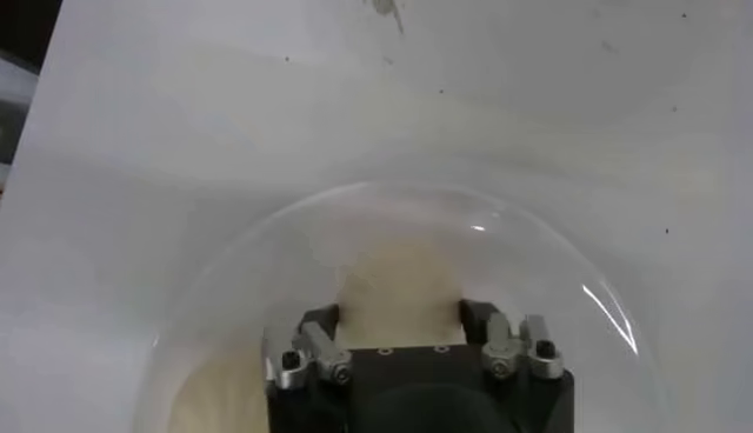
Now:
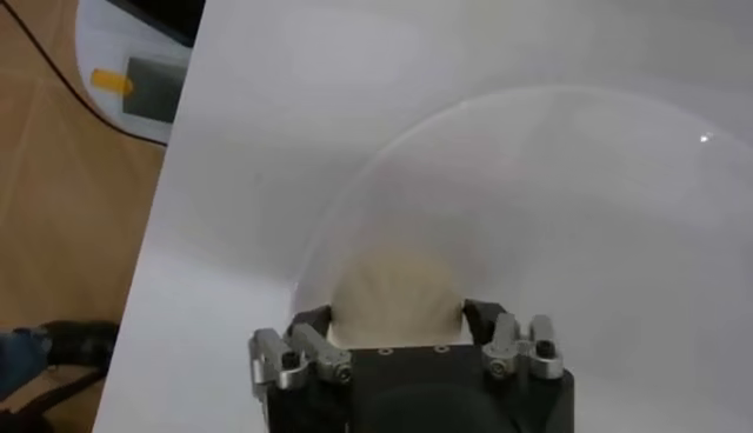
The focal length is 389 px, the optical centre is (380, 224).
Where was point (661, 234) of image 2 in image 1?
[503, 307]
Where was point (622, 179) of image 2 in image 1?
[466, 257]
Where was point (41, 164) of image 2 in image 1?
out of view
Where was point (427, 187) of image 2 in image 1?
[279, 275]
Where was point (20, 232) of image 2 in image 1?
out of view
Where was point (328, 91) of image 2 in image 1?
[176, 177]
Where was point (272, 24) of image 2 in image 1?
[113, 107]
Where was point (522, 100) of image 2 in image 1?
[370, 185]
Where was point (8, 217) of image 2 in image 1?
out of view
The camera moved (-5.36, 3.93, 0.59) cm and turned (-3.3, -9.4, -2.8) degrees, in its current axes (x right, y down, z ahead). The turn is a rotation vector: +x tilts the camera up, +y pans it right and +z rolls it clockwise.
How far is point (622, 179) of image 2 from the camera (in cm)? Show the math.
Same point in image 1: (466, 257)
Lens distortion: small
Without the rotation = (466, 257) rotated by (3.3, 9.4, 2.8) degrees = (534, 242)
Parallax in x = 534 − 622 = -88 px
Pixels from centre = 534 − 380 = 154 px
Depth = (focal length × move right − pixels from centre × move ahead) / parallax = (389 × (-5.36) − 154 × 0.59) / (-88) = (-2085.04 − 90.86) / (-88) = -2175.9 / (-88) = 24.7 cm
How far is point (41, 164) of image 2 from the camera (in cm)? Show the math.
Same point in image 1: out of view, so can't triangulate
Depth ≈ 103.9 cm
